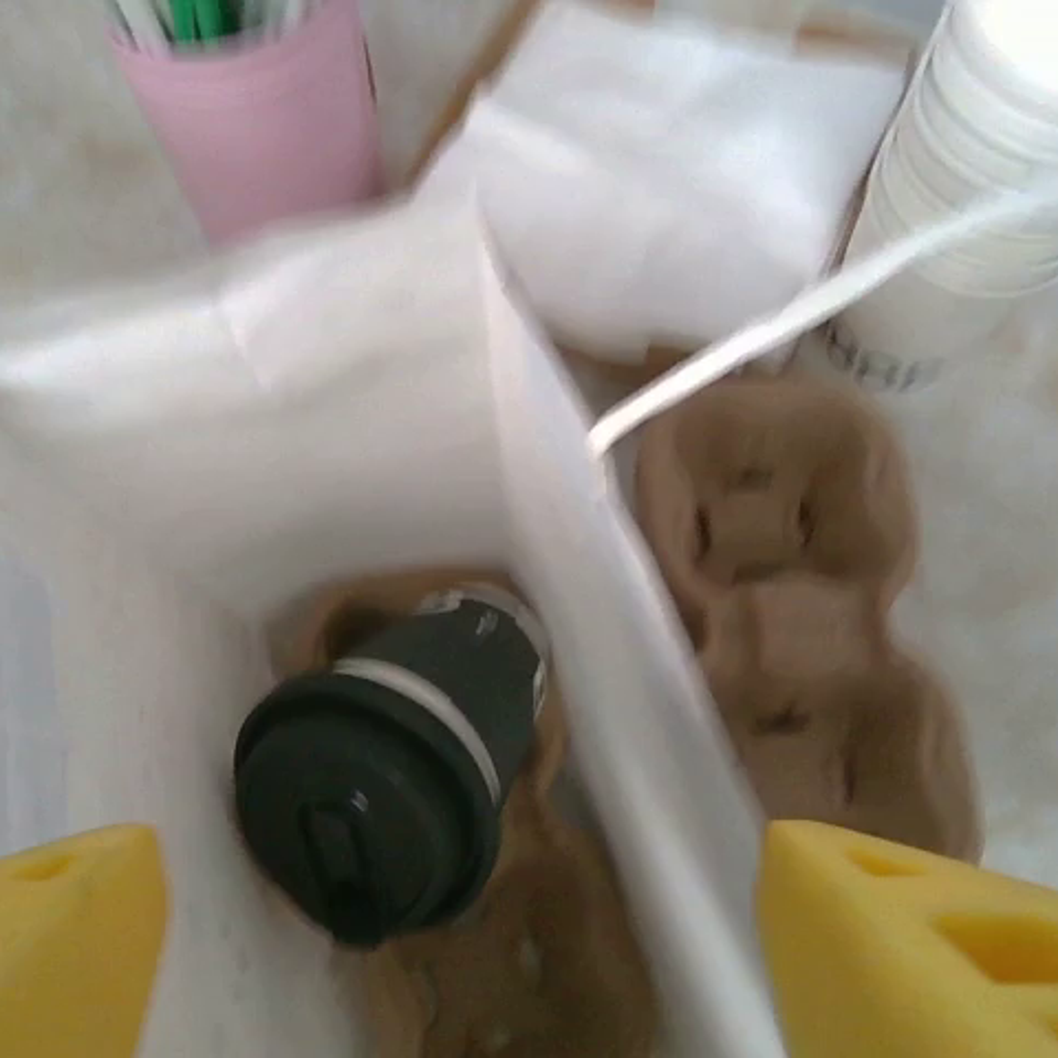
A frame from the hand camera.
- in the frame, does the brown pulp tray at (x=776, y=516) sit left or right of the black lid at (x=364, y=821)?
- right
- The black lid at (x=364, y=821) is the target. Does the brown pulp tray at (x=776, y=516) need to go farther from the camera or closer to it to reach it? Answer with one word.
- closer
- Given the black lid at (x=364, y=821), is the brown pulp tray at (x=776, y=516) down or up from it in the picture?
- up
